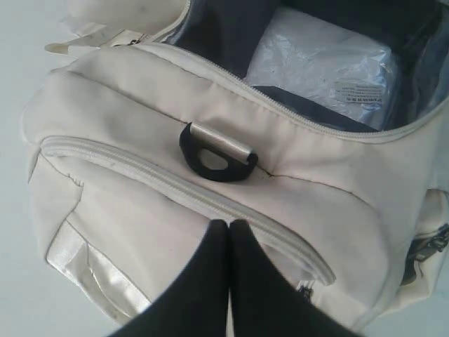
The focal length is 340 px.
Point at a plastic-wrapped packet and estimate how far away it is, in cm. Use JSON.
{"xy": [313, 59], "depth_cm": 43.0}
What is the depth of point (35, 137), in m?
0.209
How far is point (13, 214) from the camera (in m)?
0.343
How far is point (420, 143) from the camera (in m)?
0.212
